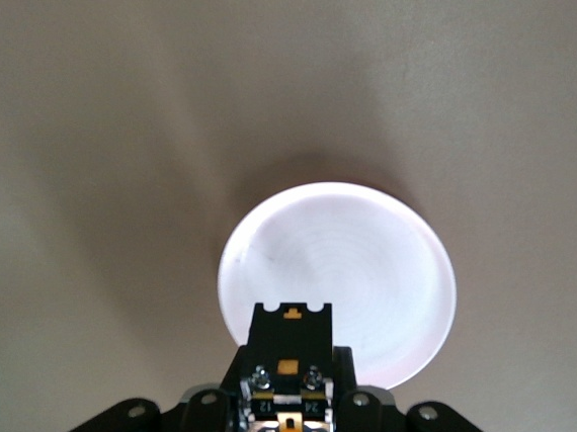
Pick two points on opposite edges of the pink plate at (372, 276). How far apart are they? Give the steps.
Physical span ≈ 18.1 cm
Opposite edges: (227, 242), (455, 314)
Span in pixels = √((455 - 227)² + (314 - 242)²) = 239 px
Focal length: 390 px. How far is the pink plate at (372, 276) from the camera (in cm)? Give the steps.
Depth = focal length · physical span / span in pixels = 390 · 18.1 / 239 = 29.5 cm
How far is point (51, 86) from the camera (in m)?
0.293
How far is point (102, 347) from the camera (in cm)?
36.2
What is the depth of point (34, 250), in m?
0.338
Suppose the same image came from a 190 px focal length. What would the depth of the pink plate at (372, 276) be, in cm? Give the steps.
Depth = focal length · physical span / span in pixels = 190 · 18.1 / 239 = 14.4 cm
